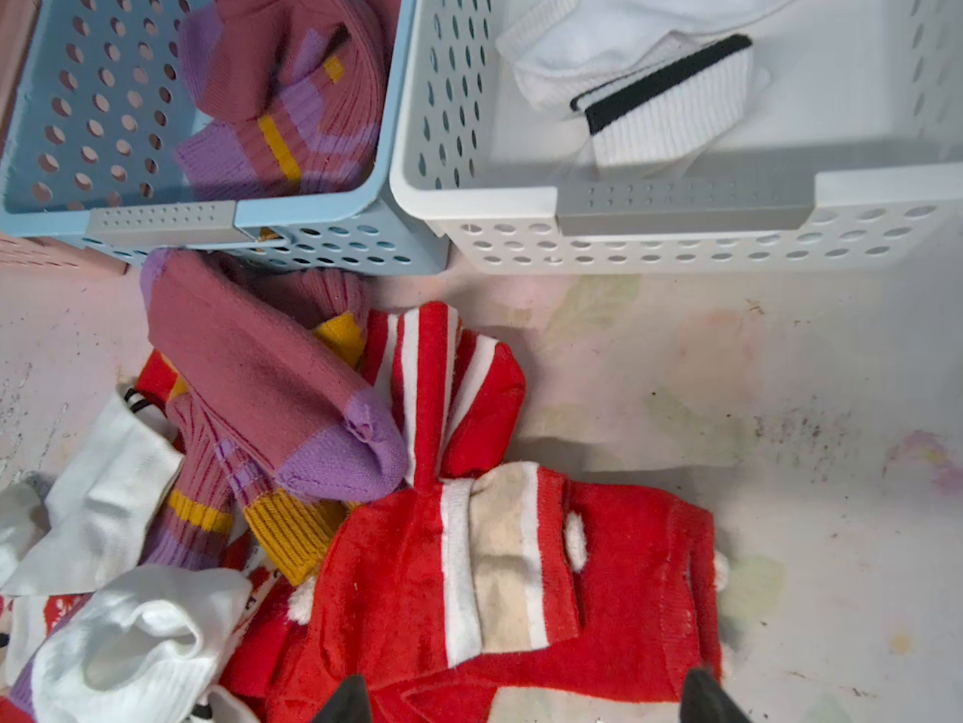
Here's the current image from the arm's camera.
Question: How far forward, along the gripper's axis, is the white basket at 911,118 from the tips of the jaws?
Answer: ~18.6 centimeters

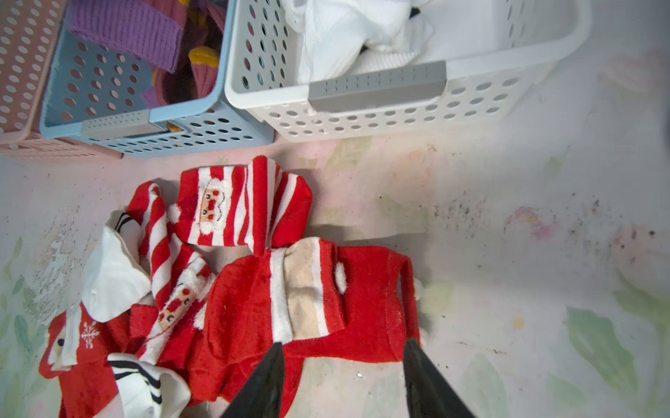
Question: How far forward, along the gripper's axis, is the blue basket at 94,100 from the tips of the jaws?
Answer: ~22.0 centimeters

